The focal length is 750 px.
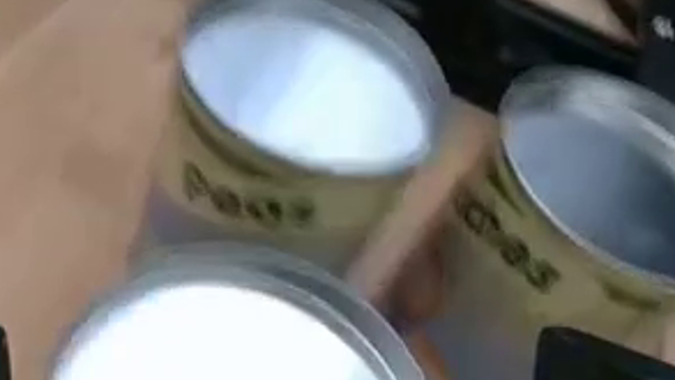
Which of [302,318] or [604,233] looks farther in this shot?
[604,233]

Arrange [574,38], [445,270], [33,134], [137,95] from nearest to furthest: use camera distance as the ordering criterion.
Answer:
[445,270], [33,134], [137,95], [574,38]

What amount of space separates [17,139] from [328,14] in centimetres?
13.1

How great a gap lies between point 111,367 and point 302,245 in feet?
0.235

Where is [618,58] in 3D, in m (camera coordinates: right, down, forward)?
(0.128, -0.061, 0.377)

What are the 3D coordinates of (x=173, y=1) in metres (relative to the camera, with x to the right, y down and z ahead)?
(-0.074, -0.084, 0.330)

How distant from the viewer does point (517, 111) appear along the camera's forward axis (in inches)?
7.48

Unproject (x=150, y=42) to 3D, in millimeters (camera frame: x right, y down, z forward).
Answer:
(-79, -62, 309)

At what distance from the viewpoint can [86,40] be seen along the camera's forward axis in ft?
0.978

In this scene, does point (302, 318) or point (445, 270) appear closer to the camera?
point (302, 318)

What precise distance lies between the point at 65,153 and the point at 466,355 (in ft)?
0.499

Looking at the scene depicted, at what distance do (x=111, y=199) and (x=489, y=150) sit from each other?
0.427 feet

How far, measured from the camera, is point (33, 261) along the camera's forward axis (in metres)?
0.226

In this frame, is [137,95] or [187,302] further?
[137,95]

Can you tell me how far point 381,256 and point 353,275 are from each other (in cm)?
1.5

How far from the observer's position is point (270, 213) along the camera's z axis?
0.552 feet

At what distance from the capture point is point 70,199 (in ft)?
0.807

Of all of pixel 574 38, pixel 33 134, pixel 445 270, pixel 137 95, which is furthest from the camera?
pixel 574 38

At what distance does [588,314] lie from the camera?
0.184 m

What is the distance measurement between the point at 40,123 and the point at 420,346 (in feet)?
0.509

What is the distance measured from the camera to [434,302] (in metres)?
0.214

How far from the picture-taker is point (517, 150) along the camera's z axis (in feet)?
0.597

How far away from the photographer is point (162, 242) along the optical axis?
0.193 meters
